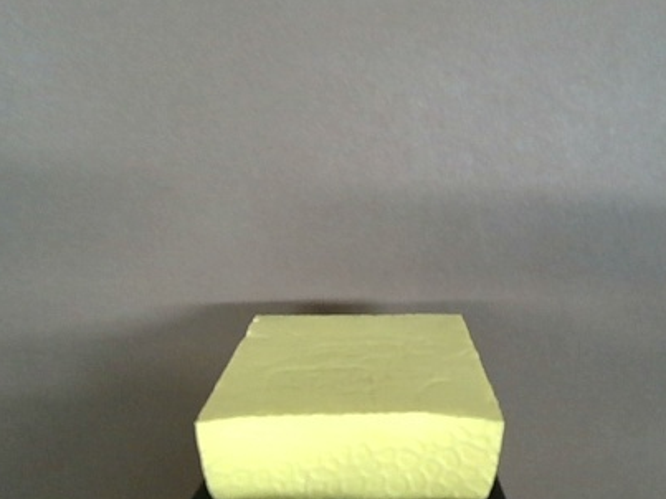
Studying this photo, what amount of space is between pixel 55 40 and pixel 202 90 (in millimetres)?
43

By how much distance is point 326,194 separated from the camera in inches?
8.45

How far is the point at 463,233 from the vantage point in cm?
22.3

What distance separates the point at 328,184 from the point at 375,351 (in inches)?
3.00

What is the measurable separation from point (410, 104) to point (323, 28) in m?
0.037

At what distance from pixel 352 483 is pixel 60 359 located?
124 mm

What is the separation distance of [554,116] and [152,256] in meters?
0.145

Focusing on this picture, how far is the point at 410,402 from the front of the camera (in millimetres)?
126

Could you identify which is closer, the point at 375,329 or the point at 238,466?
the point at 238,466

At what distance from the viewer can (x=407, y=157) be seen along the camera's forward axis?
0.217 m

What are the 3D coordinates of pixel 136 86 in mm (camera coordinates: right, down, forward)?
(-59, -49, 202)

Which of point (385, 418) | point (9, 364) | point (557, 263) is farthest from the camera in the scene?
point (557, 263)

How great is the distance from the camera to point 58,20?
0.196 meters

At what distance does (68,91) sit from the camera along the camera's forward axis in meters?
0.199

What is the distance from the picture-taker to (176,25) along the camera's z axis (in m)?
0.201

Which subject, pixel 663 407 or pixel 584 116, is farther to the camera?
pixel 663 407

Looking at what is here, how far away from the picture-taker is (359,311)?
222mm

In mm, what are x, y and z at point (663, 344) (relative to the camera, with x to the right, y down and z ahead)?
(132, 38, 243)

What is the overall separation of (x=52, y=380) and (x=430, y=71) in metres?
0.158

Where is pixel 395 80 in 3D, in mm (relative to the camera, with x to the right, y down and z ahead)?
(21, -56, 213)

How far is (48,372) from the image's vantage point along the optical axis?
210 mm

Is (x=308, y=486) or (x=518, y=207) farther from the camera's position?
(x=518, y=207)

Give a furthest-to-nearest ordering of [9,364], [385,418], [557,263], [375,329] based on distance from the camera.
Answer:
[557,263] → [9,364] → [375,329] → [385,418]
